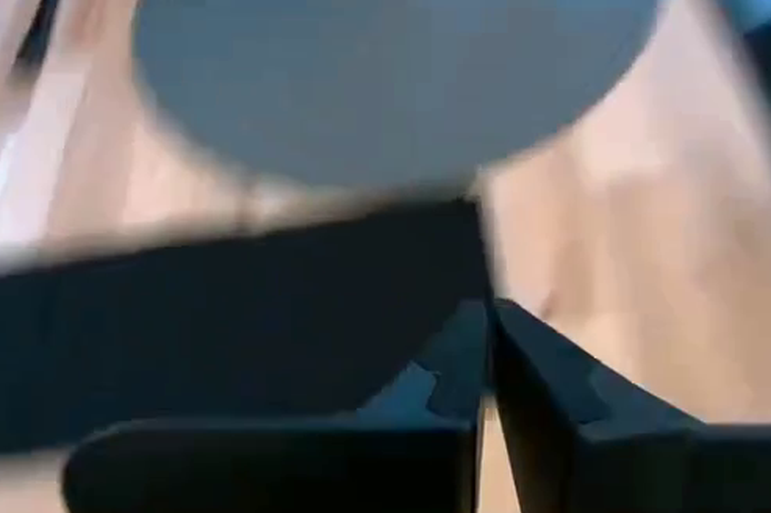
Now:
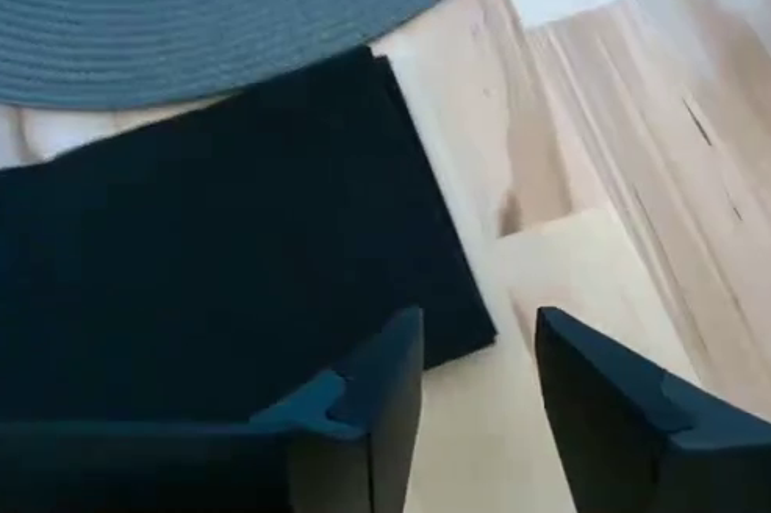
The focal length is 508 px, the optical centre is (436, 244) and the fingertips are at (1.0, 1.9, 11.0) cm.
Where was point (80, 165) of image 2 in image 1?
[274, 243]
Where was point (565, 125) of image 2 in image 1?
[602, 256]
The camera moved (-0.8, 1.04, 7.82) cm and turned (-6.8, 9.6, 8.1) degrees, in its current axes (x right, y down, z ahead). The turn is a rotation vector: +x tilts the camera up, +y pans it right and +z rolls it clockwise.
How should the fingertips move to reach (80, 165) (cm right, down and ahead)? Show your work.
In image 1: (274, 243)
Lens distortion: small
With the camera's turn undone = (274, 243) rotated by (6.8, -9.6, -8.1) degrees = (170, 211)
Shift in x = 170 - 80 = 90 px
Pixels from centre = 170 - 436 = -266 px
Depth = (focal length * move right - pixels from centre * move ahead) / shift = (508 * (-0.8) - (-266) * 7.82) / 90 = (-406.4 - (-2080.12)) / 90 = 1673.72 / 90 = 18.6 cm
Right of the camera ~ -13.2 cm
Down from the camera ~ -2.9 cm
Offset = (right, down, depth) - fingertips = (-13.2, -2.9, 18.6) - (1.0, 1.9, 11.0) = (-14.2, -4.8, 7.6) cm
Would closing now pinch that exact spot? no
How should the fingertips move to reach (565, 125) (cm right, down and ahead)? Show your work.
In image 1: (602, 256)
Lens distortion: small
With the camera's turn undone = (602, 256) rotated by (6.8, -9.6, -8.1) degrees = (509, 179)
Shift in x = 509 - 565 = -56 px
Pixels from centre = 509 - 436 = 73 px
Depth = (focal length * move right - pixels from centre * move ahead) / shift = (508 * (-0.8) - 73 * 7.82) / (-56) = (-406.4 - 570.86) / (-56) = -977.26 / (-56) = 17.5 cm
Right of the camera = (x - centre x) * depth / focal length = (565 - 436) * 17.5 / 508 = 4.4 cm
Down from the camera = (y - centre y) * depth / focal length = (125 - 244) * 17.5 / 508 = -4.1 cm
Offset = (right, down, depth) - fingertips = (4.4, -4.1, 17.5) - (1.0, 1.9, 11.0) = (3.4, -6.0, 6.5) cm
Would closing now pinch that exact spot? no
